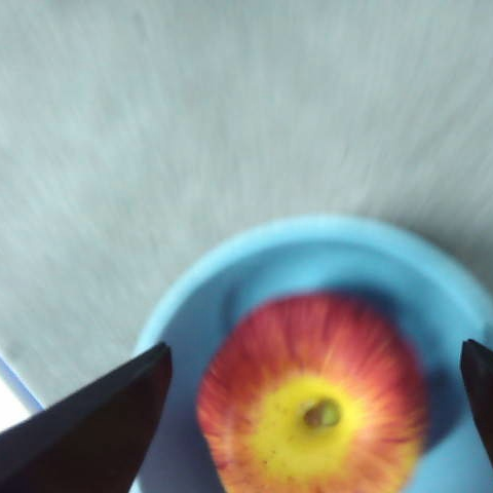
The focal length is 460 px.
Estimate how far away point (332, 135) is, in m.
0.193
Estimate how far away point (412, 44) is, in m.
0.191
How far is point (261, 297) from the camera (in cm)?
16.1
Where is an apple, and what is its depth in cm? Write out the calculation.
Pixel: (311, 400)
Edge pixels: (198, 392), (425, 392)
Size in the image = 425 - 198 = 227 px
True size ≈ 6.2 cm
Depth = focal length · true size / size in the image = 460 · 6.2 / 227 = 12.6 cm
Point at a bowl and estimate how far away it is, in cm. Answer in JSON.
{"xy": [375, 261], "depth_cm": 16.3}
